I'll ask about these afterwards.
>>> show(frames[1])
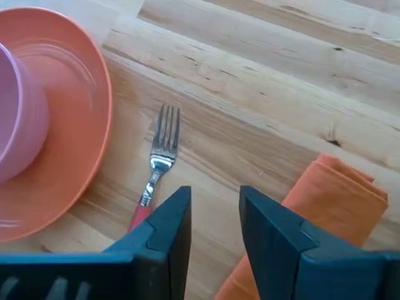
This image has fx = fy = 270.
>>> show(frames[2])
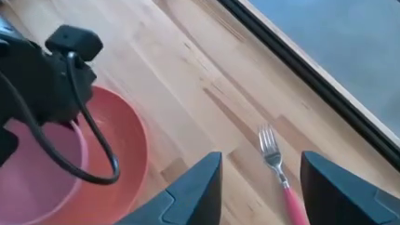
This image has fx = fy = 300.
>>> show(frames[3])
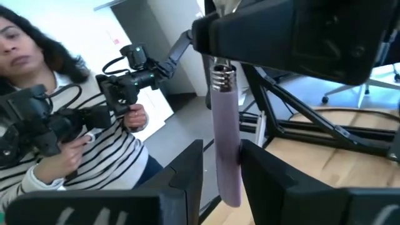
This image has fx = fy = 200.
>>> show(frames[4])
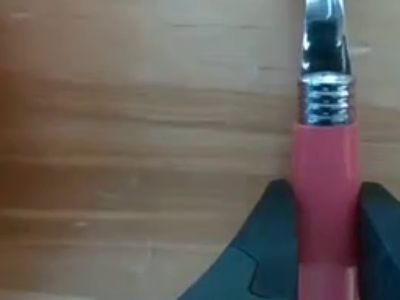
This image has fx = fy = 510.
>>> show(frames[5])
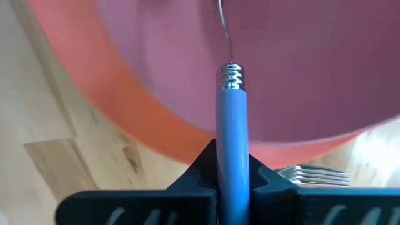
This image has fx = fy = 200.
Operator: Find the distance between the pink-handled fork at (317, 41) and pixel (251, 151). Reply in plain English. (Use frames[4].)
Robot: Best guess: 3.0 cm.
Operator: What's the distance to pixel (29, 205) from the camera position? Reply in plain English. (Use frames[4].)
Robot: The depth is 12.9 cm.
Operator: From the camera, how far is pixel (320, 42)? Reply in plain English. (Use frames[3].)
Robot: Somewhere near 7.9 cm.
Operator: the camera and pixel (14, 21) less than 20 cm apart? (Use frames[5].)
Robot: yes
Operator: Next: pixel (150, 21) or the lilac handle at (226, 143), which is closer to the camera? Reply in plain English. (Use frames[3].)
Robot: The lilac handle at (226, 143) is closer.
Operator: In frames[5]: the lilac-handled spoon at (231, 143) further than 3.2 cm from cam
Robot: yes
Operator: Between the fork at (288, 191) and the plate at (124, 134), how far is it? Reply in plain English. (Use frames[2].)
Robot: Around 26.5 cm, point to point.
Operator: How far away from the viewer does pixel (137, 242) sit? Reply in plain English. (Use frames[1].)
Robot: Close to 6.2 cm.
